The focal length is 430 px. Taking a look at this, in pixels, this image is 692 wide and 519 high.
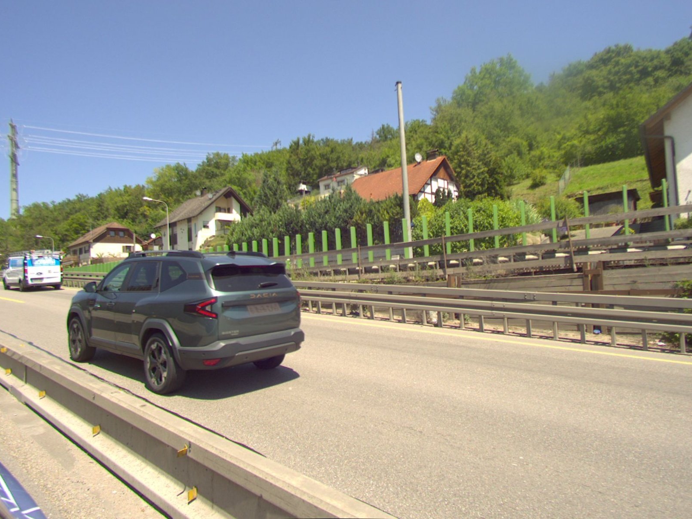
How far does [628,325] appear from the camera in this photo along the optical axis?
7677 millimetres

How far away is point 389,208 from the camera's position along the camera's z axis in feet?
72.4

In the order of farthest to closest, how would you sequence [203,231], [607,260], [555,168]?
1. [203,231]
2. [555,168]
3. [607,260]

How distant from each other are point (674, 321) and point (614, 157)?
47.8 meters

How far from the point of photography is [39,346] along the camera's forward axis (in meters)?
8.21

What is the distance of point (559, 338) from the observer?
28.3 feet

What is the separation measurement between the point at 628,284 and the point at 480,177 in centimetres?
2407

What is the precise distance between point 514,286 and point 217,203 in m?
64.1

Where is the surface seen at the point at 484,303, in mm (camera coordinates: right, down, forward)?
(2984, 925, 9359)

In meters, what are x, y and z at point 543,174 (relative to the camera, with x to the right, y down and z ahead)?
(20.97, -8.72, 46.12)

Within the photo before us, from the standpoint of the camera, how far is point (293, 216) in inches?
1067

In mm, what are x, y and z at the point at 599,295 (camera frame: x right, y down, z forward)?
(4715, 644, 8127)

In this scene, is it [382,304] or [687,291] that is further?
[687,291]

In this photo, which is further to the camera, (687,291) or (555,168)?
(555,168)

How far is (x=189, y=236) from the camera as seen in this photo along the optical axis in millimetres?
64845

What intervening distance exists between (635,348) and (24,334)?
1273cm

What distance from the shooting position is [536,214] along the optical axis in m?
23.3

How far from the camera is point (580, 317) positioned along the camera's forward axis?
812 centimetres

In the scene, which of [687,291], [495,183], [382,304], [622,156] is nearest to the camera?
[382,304]

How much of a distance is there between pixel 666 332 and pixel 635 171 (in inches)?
1560

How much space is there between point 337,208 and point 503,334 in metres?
16.1

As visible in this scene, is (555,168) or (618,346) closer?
(618,346)

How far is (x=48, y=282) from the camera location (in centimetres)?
2213
